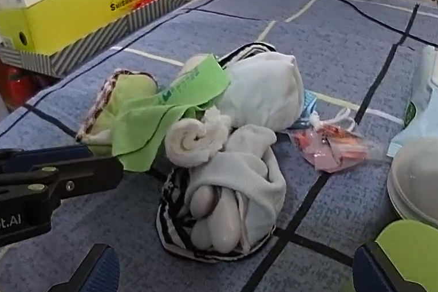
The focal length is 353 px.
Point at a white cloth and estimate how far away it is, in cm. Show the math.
Position in the image: (270, 90)
Edge pixels: (229, 82), (304, 90)
Size in the image = √((304 - 229)² + (90 - 82)²) = 75 px
True size ≈ 5.4 cm
Distance = focal length · true size / size in the image = 353 · 5.4 / 75 = 25.4 cm
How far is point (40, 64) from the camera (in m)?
0.457
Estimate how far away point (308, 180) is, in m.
0.255
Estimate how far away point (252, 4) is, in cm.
55.7
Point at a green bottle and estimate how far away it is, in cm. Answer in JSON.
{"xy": [427, 252], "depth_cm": 13.6}
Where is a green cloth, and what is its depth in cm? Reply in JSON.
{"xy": [149, 125], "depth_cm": 24.7}
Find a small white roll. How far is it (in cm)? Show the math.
Position in the image: (192, 139)
Edge pixels: (165, 152), (231, 125)
Size in the image = √((231 - 165)² + (152 - 125)²) = 71 px
True size ≈ 4.1 cm
Distance = focal length · true size / size in the image = 353 · 4.1 / 71 = 20.4 cm
